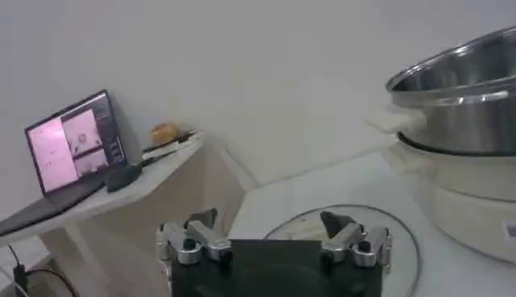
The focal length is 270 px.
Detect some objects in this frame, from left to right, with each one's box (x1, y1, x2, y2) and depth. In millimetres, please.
- laptop: [0, 90, 127, 236], 832 mm
- black power adapter: [13, 264, 28, 297], 892 mm
- black computer mouse: [105, 164, 143, 193], 576 mm
- orange round object: [150, 123, 179, 145], 722 mm
- glass pot lid: [265, 205, 421, 297], 346 mm
- white electric cooker: [368, 27, 516, 262], 268 mm
- stainless steel steamer pot: [386, 27, 516, 157], 252 mm

